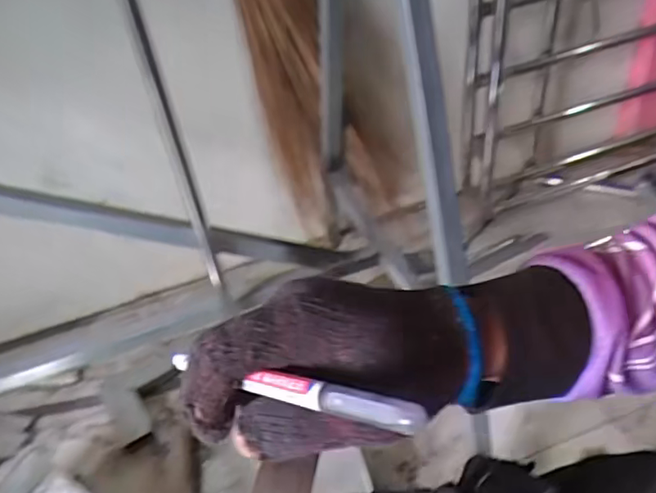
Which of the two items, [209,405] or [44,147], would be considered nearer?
[209,405]

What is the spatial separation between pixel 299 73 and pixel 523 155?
539 millimetres

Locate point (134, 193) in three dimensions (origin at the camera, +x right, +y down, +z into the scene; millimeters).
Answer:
(-340, -93, 1037)

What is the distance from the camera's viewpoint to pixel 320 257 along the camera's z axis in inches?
32.39

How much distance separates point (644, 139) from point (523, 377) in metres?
1.207

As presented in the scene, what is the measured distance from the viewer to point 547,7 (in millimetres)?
1086

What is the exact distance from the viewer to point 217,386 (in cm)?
25.5

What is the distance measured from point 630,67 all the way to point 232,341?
1.212 metres

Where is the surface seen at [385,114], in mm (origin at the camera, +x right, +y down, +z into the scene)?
(118, -269, 1201)

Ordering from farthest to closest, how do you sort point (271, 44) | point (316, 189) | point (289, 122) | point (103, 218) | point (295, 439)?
point (316, 189)
point (289, 122)
point (271, 44)
point (103, 218)
point (295, 439)

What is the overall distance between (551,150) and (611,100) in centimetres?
14.9

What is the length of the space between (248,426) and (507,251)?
3.209 feet

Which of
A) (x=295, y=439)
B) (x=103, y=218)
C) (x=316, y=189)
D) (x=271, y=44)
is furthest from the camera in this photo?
(x=316, y=189)

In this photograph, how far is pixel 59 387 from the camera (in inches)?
40.86

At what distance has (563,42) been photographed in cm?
110.6

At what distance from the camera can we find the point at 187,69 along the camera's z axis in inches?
37.99

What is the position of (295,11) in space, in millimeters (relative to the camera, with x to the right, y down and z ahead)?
(-50, -360, 903)

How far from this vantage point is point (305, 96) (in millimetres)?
1001

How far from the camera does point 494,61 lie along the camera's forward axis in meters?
1.108

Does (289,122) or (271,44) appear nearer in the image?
(271,44)

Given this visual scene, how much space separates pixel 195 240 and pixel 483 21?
630mm

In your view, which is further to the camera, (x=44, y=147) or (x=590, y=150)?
(x=590, y=150)

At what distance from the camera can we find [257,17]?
91.5cm
